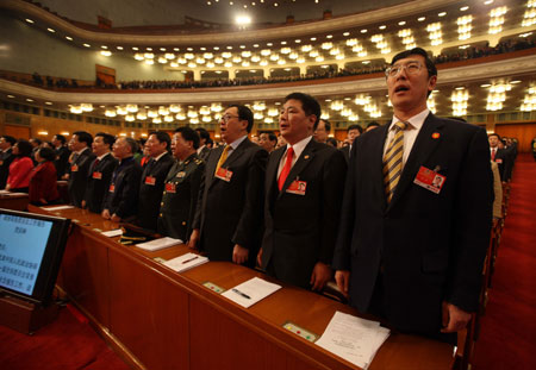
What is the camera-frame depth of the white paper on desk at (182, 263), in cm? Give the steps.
Edges: (162, 263), (208, 259)
Actual span across the line of sight ~ 24.7 cm
Apparent span = sqrt((208 - 162)**2 + (263 - 259)**2) = 46 px
Focal length ~ 260 px
Distance = focal length * actual span / apparent span = 260 * 24.7 / 46 = 139.6 cm
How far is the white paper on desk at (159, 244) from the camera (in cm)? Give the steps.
Edges: (139, 248), (179, 239)
Actual span across the line of sight ~ 25.3 cm
Apparent span = sqrt((179 - 139)**2 + (248 - 239)**2) = 41 px
Distance = focal length * actual span / apparent span = 260 * 25.3 / 41 = 160.4 cm
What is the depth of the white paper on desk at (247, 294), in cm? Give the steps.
Edges: (221, 294), (281, 286)
Actual span across the line of sight ~ 25.7 cm
Apparent span = sqrt((281 - 221)**2 + (294 - 286)**2) = 61 px
Distance = focal length * actual span / apparent span = 260 * 25.7 / 61 = 109.5 cm
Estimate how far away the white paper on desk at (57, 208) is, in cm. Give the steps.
Edges: (42, 209), (73, 207)
Actual span across the line of sight ~ 31.3 cm
Apparent span = sqrt((73 - 42)**2 + (209 - 207)**2) = 31 px
Distance = focal length * actual span / apparent span = 260 * 31.3 / 31 = 262.5 cm
